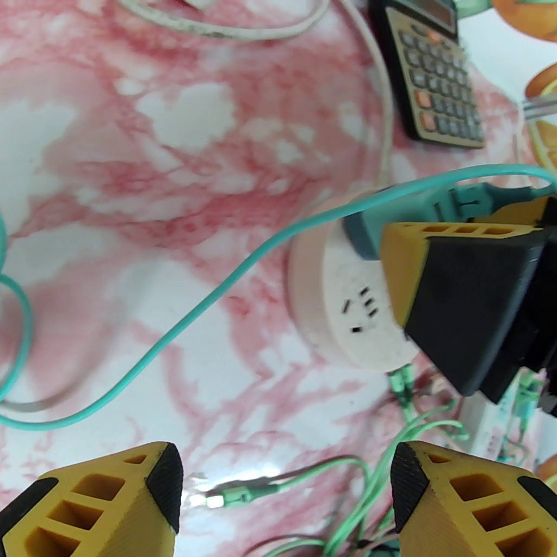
Q1. Can you confirm the jaws are lined up with the socket at (337,291) to within 0.017 m?
A1. no

Q2. What is the depth gap between the gripper fingertips and the socket at (337,291), along the approach direction only (metres)?
A2. 0.087

